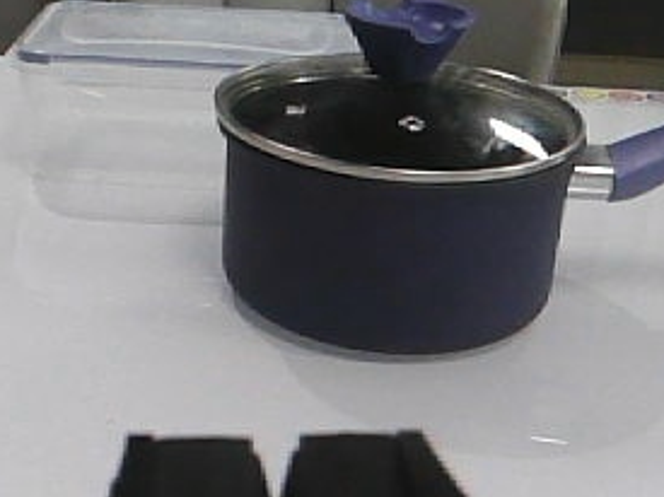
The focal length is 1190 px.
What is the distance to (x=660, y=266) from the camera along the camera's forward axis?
0.652m

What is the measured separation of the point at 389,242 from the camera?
504 mm

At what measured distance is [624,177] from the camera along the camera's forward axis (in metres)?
0.566

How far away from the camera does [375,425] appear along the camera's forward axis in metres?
0.485

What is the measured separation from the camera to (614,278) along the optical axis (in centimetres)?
63.4

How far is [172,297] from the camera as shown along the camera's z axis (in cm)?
57.1

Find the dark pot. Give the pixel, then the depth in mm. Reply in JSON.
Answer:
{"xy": [404, 206], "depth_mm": 494}

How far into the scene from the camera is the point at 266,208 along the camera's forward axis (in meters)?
0.523

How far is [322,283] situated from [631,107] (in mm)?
464

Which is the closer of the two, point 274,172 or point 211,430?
point 211,430

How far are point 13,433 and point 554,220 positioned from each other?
25.8 cm

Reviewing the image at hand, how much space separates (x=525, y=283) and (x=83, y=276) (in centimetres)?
21.4

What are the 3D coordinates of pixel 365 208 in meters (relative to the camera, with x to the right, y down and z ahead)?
(0.014, -0.017, 0.497)

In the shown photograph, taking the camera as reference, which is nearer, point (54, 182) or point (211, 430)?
point (211, 430)

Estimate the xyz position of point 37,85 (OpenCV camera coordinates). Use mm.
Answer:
(-216, -119, 855)

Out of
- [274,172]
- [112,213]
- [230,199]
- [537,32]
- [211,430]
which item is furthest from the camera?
[537,32]

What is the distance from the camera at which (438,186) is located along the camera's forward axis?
1.611 feet

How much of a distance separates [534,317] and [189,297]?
164mm
